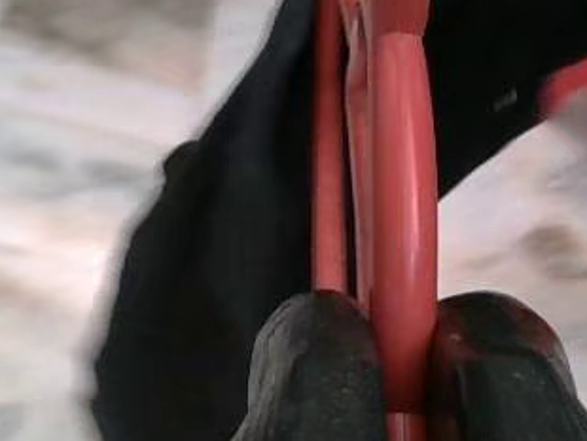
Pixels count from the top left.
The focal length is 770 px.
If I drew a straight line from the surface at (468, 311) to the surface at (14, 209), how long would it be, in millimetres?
960 millimetres
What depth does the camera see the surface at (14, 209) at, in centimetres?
97 centimetres
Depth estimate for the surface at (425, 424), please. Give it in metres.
0.08 metres
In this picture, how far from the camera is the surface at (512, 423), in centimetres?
6 centimetres
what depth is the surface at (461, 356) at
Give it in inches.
3 inches
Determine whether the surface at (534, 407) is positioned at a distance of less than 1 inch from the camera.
no
